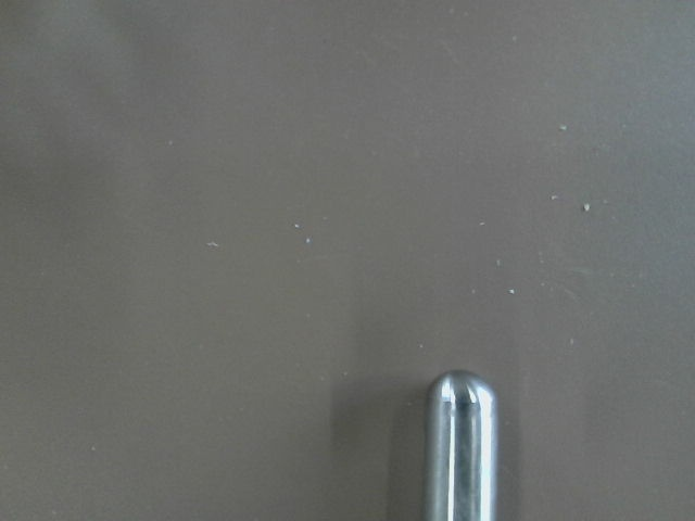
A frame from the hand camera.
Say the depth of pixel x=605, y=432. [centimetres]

around 17.9 centimetres

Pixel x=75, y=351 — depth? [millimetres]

around 184 millimetres

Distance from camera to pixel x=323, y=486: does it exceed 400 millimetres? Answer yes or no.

no

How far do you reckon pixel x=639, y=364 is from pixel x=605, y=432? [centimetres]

around 2.7 centimetres

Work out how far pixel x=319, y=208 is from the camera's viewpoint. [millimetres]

around 186 millimetres

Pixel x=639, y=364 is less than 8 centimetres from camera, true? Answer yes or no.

no

